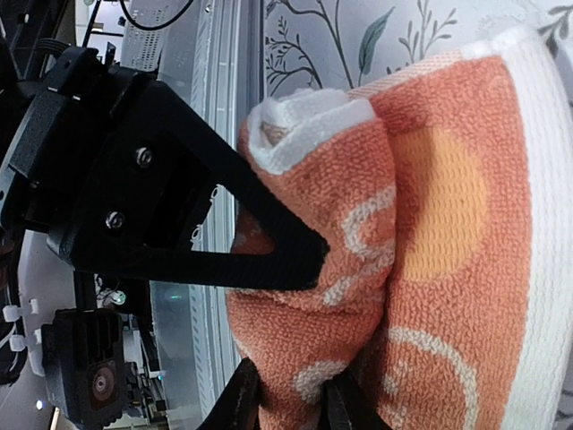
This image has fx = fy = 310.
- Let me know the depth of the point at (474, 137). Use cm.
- around 6.6 centimetres
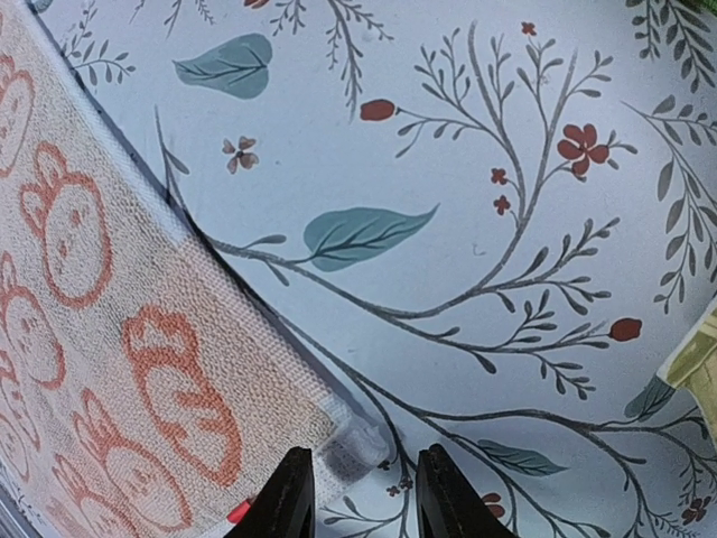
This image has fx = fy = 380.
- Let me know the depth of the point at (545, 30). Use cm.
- around 7.5 centimetres
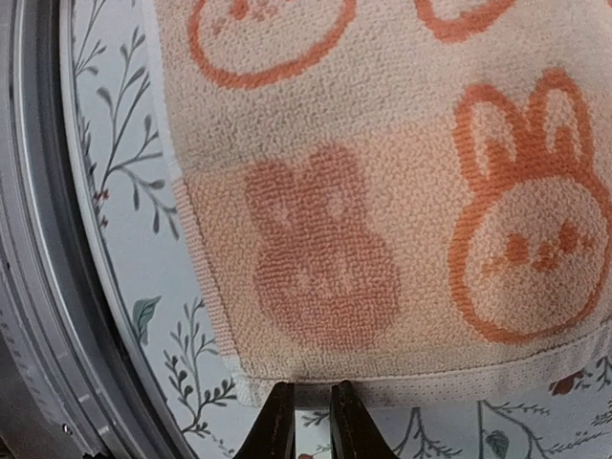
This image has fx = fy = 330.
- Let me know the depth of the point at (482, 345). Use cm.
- around 7.7 centimetres
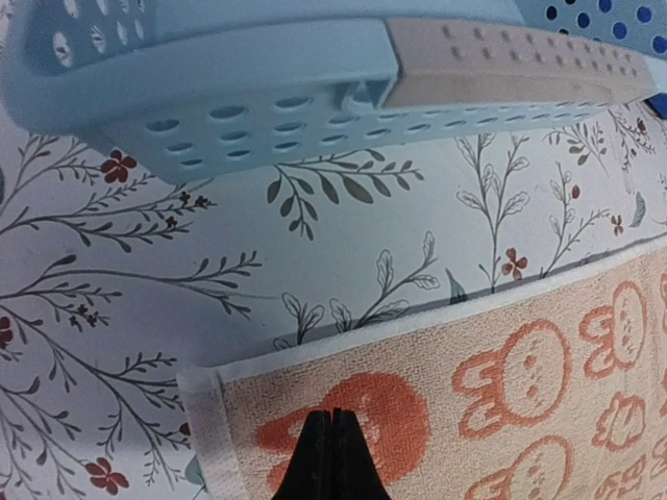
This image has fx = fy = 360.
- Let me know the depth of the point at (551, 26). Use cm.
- around 13.6 centimetres
